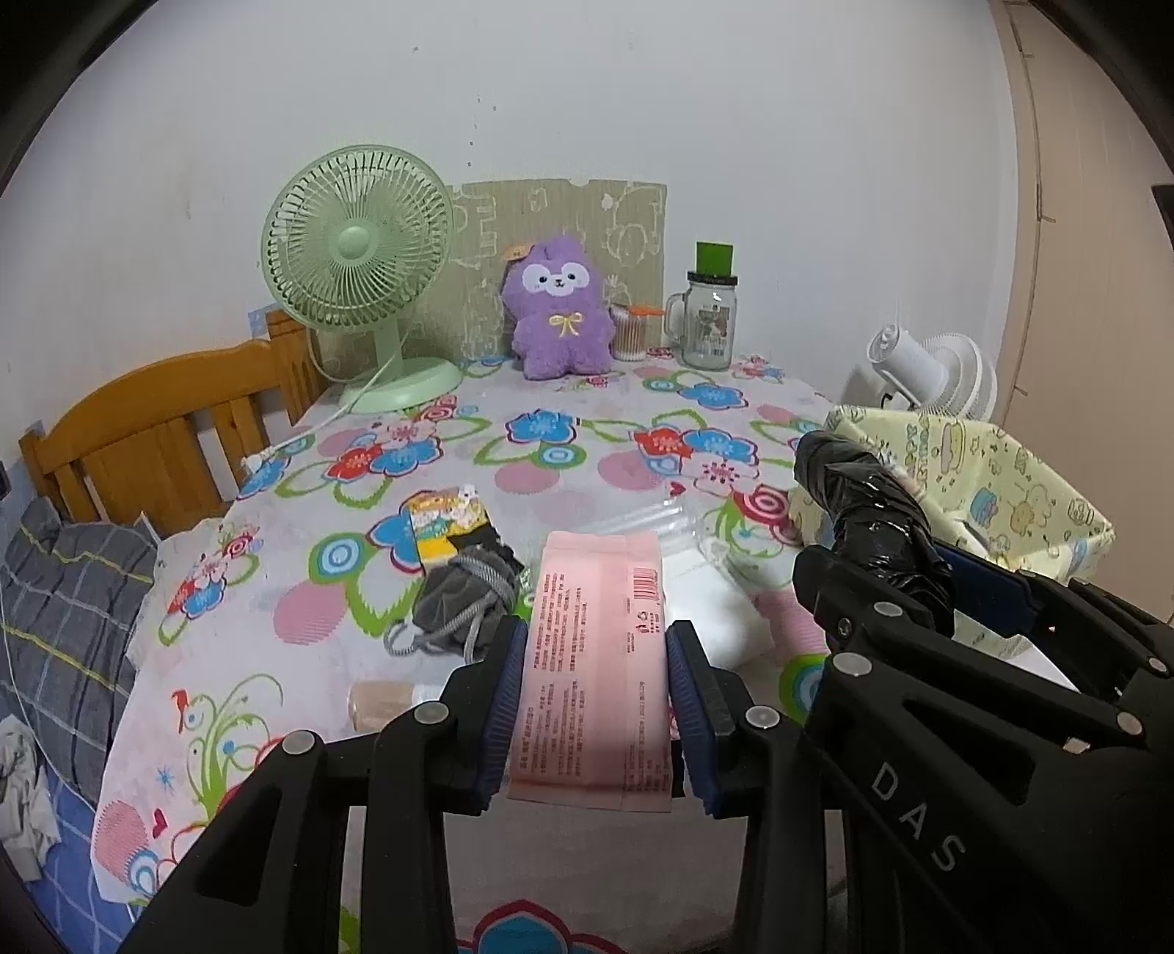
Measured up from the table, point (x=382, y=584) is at 0.0 centimeters.
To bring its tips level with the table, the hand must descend 8.9 centimeters.
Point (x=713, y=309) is 9.2 centimeters above the table.
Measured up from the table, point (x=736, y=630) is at 2.1 centimeters.
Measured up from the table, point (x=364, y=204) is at 25.4 centimeters.
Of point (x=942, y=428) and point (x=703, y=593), point (x=942, y=428) is higher.
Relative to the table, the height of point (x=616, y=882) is 0.0 centimeters.
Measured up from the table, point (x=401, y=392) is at 1.7 centimeters.
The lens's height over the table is 19.3 centimeters.
